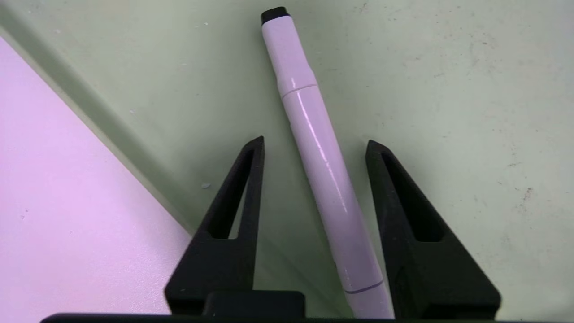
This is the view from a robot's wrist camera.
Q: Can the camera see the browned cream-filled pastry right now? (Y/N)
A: N.
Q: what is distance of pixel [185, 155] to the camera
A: 11.7 cm.
